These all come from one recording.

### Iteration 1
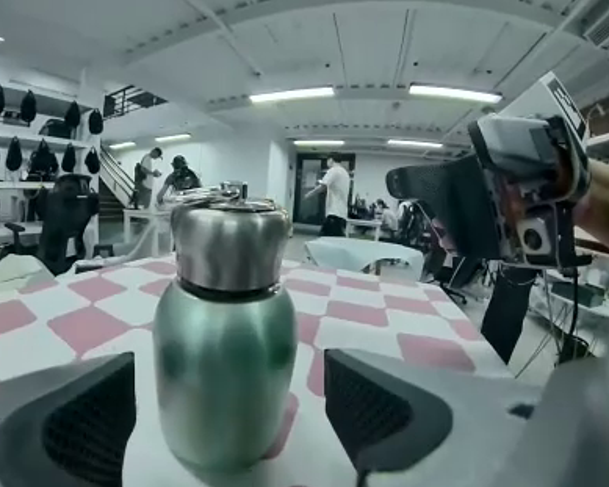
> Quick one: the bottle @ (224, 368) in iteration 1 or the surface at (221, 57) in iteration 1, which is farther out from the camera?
The surface at (221, 57) in iteration 1
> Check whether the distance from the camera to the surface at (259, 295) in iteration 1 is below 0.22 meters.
Yes

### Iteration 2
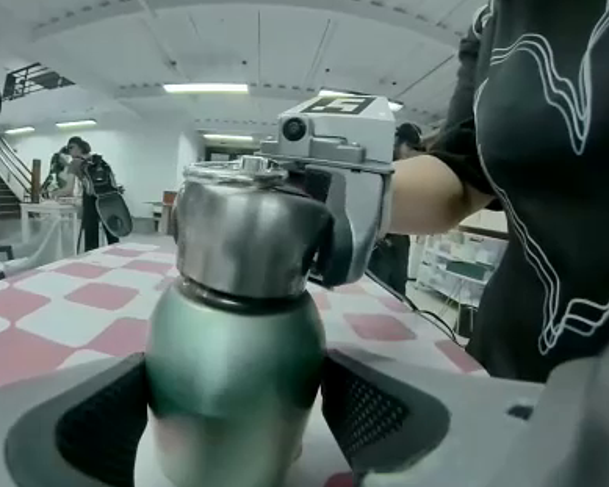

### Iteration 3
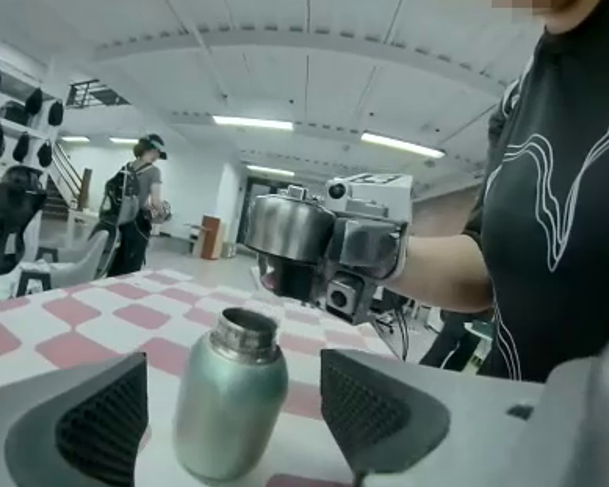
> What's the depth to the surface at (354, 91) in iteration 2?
Approximately 3.56 meters
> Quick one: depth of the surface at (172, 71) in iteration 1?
Approximately 2.67 meters
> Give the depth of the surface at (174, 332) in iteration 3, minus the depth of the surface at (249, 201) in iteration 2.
0.22 meters
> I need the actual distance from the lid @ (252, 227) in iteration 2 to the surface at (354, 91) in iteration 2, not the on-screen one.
Approximately 4.35 meters
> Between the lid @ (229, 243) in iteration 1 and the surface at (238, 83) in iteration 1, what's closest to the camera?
The lid @ (229, 243) in iteration 1
